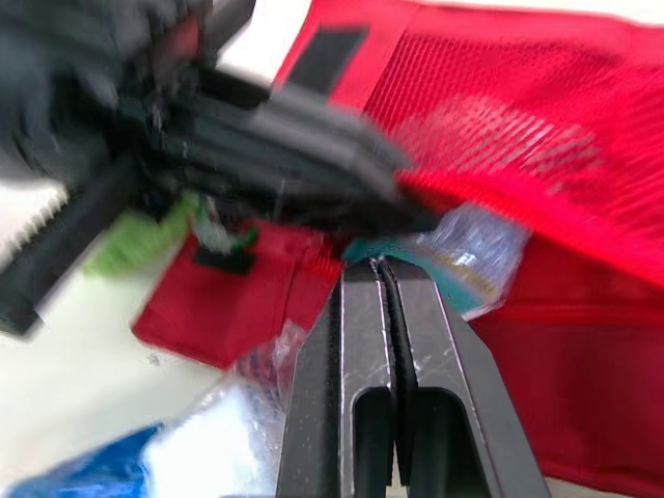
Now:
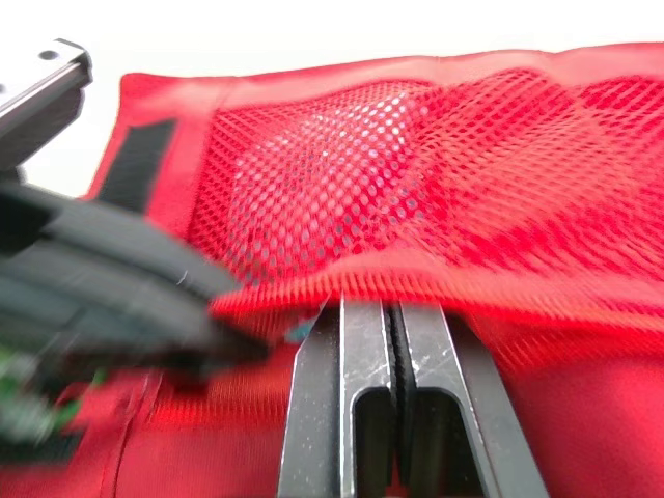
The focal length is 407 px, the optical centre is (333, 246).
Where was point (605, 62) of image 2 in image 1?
out of view
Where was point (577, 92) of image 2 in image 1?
out of view
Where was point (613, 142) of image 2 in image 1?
out of view
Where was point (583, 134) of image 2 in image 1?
out of view
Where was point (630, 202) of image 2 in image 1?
out of view
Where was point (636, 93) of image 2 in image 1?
out of view
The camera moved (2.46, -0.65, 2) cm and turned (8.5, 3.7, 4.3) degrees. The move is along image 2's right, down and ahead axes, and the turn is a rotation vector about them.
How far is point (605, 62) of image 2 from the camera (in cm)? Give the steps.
Same point in image 1: out of view, so can't triangulate
Depth by eye: about 13.4 cm
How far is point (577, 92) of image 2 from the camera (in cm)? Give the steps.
Same point in image 1: out of view, so can't triangulate
Depth by eye: about 12.6 cm
